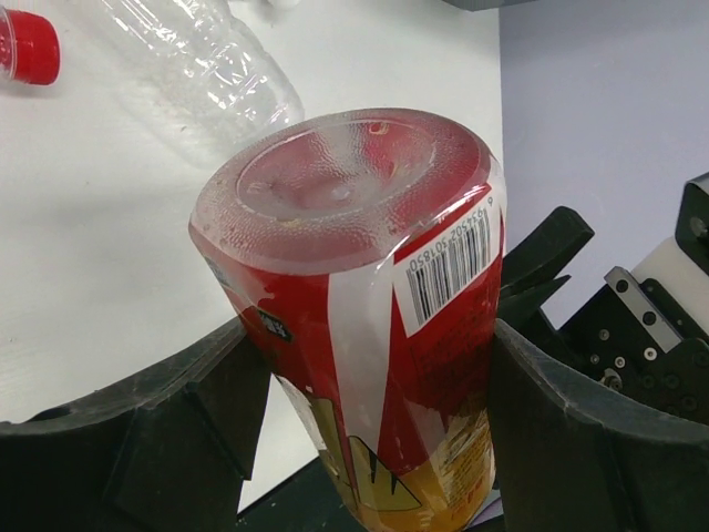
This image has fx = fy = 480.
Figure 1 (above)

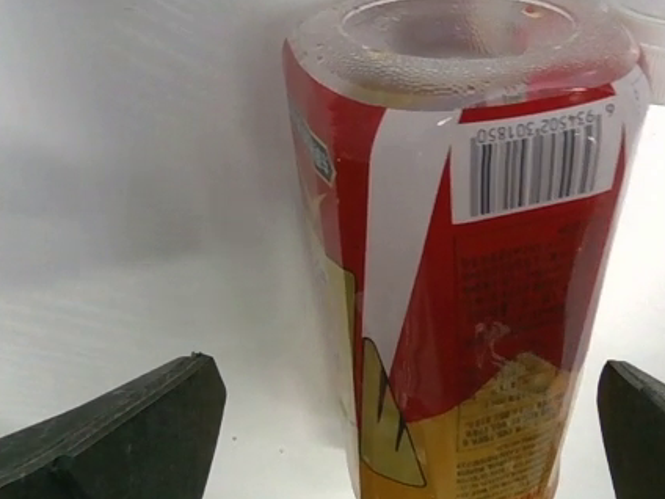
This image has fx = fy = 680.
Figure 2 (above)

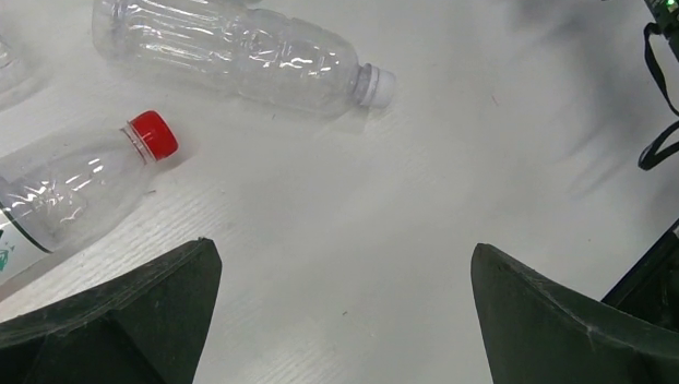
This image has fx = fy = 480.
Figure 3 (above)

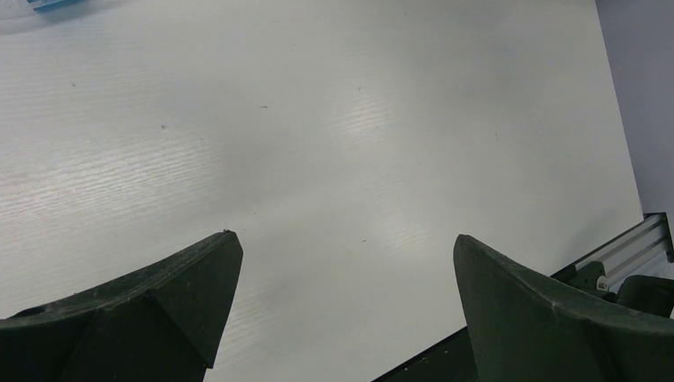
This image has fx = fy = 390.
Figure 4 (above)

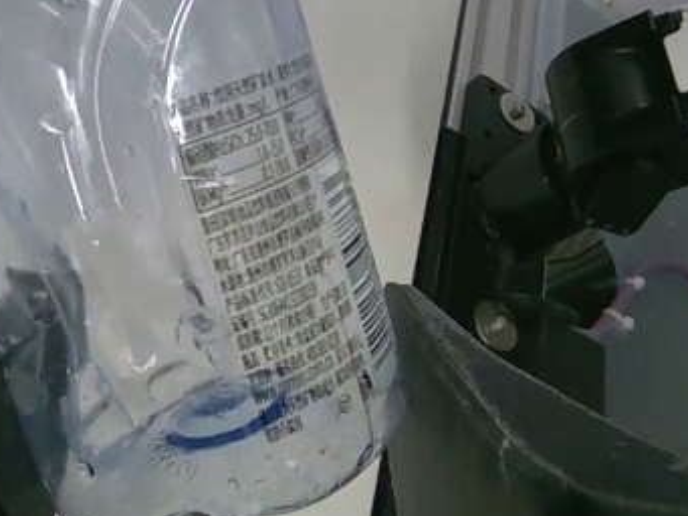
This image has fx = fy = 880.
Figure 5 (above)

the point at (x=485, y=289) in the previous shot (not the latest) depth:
0.109 meters
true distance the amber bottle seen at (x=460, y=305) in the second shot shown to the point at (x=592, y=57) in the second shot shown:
0.051 meters
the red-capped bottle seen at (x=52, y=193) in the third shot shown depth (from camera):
0.285 meters
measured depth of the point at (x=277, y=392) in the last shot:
0.102 meters
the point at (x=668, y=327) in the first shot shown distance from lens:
0.194 meters
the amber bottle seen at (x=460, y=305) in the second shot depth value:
0.130 meters
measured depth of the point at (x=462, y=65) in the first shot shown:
0.589 meters
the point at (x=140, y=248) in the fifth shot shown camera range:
0.095 meters
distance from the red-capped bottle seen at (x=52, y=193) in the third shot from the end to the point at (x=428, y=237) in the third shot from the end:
0.272 meters
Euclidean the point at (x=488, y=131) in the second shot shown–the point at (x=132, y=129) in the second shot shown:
0.090 meters
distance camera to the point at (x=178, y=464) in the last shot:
0.102 meters
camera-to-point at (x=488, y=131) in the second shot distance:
0.110 meters
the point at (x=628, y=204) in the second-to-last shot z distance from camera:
0.620 meters
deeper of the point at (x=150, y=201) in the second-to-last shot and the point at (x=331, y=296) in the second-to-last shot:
The point at (x=331, y=296) in the second-to-last shot
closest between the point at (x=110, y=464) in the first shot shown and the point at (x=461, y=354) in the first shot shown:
The point at (x=110, y=464) in the first shot shown
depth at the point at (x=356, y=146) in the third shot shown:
0.395 meters
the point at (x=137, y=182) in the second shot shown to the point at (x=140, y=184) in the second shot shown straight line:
0.001 meters
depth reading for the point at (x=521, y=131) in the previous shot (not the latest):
0.522 meters
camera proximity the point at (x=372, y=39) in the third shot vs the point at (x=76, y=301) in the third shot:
The point at (x=76, y=301) in the third shot
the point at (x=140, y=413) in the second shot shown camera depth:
0.113 meters
